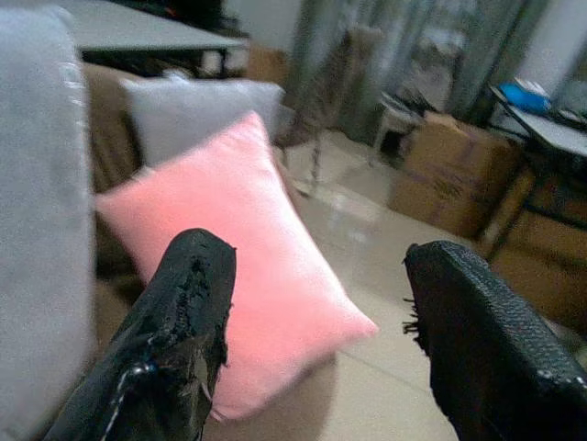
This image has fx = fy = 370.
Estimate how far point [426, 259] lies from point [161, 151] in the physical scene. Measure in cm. 59.7
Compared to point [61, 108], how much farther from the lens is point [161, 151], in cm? 29.3
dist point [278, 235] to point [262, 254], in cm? 3.8
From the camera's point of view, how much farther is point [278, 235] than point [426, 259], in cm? 43.8
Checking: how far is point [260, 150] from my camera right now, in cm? 58.2
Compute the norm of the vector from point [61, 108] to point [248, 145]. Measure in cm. 27.7
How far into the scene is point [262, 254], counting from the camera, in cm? 50.8
